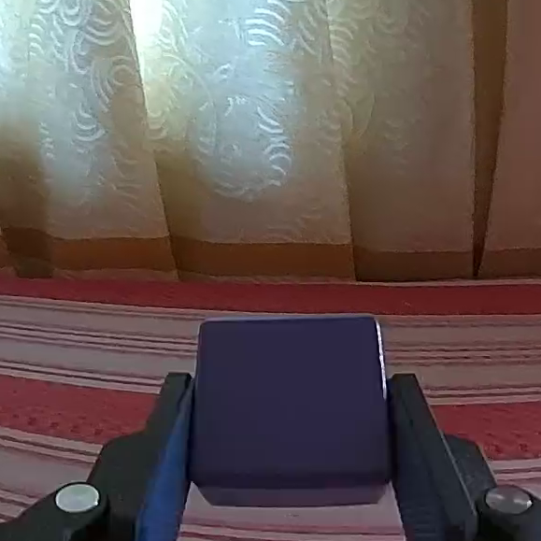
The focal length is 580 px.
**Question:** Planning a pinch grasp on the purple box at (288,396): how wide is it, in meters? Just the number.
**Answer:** 0.038

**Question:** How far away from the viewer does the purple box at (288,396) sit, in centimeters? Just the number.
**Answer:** 11.1

